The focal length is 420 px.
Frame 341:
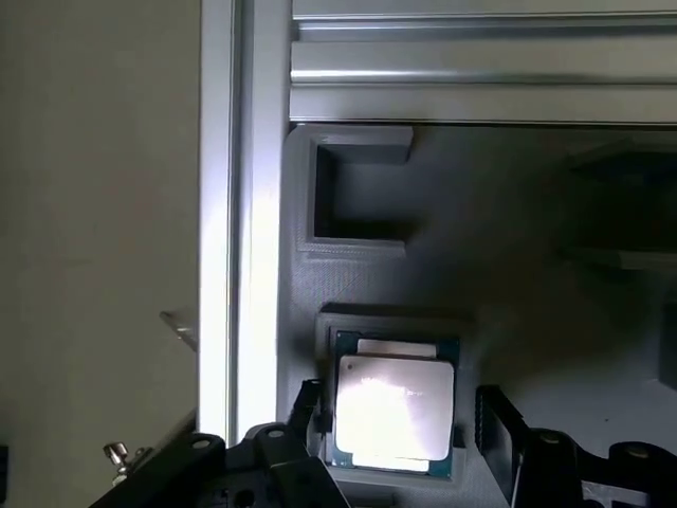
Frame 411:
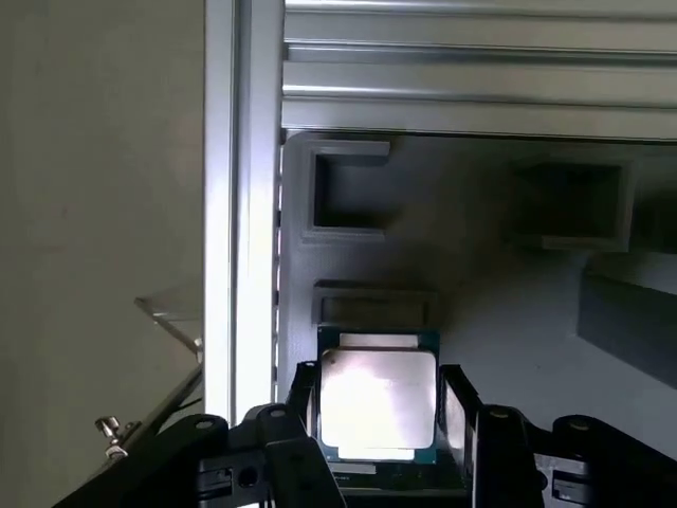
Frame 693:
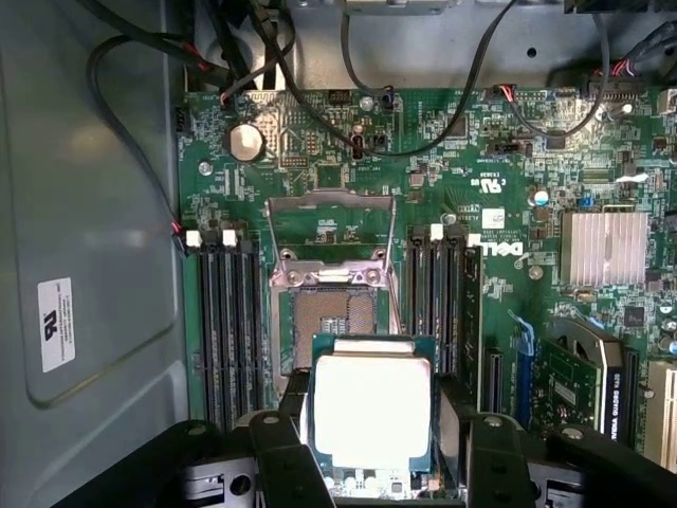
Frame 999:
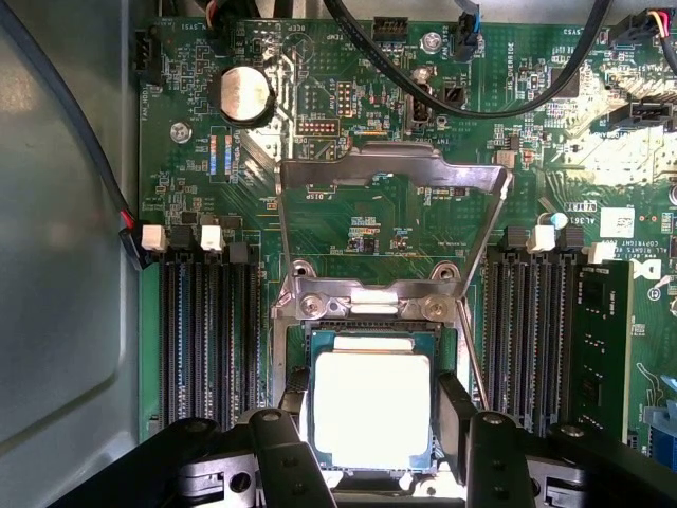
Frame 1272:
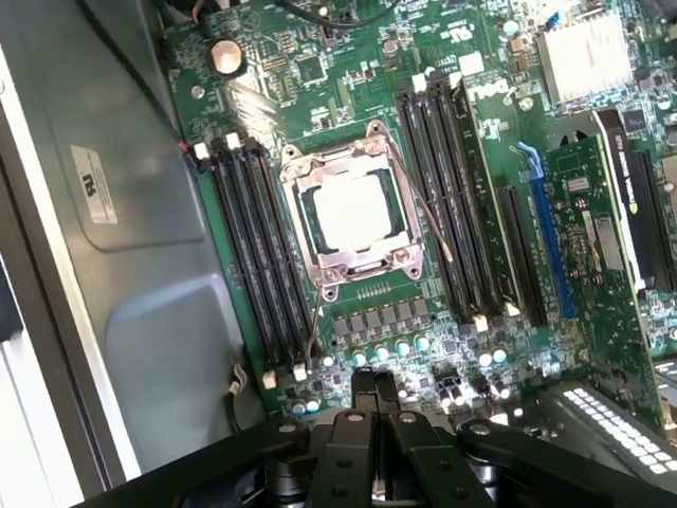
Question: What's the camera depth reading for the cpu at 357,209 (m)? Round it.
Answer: 0.26 meters or so.

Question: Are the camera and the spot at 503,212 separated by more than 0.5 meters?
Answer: No.

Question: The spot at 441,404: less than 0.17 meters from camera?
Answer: No.

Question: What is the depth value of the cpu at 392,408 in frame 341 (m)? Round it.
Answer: Somewhere near 0.15 meters.

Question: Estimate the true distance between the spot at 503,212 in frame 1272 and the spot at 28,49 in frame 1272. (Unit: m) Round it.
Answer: The distance is about 0.25 meters.

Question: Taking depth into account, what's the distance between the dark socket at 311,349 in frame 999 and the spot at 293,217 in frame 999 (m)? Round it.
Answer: It's about 0.05 meters.

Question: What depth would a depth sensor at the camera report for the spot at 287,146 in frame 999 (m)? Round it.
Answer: I'd estimate 0.16 meters.

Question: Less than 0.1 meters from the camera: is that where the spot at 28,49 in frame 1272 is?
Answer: No.

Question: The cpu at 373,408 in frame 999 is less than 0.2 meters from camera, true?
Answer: Yes.

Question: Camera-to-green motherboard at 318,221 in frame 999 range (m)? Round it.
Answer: About 0.16 meters from the camera.

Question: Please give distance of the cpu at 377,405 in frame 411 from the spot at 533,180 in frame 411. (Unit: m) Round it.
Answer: I'd say 0.12 meters.

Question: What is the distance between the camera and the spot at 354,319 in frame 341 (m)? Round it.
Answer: It's roughly 0.15 meters from the lens.

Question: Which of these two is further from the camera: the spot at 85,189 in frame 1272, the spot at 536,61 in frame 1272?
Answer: The spot at 536,61 in frame 1272, I'd say.

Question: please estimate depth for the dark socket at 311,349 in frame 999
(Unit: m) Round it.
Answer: It's 0.16 meters away.

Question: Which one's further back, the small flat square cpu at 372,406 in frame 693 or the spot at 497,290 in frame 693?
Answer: It would be the spot at 497,290 in frame 693.

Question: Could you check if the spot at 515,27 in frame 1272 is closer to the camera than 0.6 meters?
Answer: Yes.

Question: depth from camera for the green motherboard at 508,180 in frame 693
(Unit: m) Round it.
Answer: That's 0.24 meters.

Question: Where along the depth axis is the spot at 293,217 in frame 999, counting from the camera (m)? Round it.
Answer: I'd say 0.16 meters.

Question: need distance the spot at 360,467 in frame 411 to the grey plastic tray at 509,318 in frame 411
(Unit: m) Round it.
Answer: Looks like 0.10 meters.

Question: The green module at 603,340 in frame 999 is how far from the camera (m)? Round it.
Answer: It's about 0.14 meters away.

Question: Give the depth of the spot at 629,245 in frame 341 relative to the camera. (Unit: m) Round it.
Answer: It's about 0.15 meters away.

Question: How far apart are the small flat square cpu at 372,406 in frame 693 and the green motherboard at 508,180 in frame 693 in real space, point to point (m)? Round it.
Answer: It's about 0.17 meters.

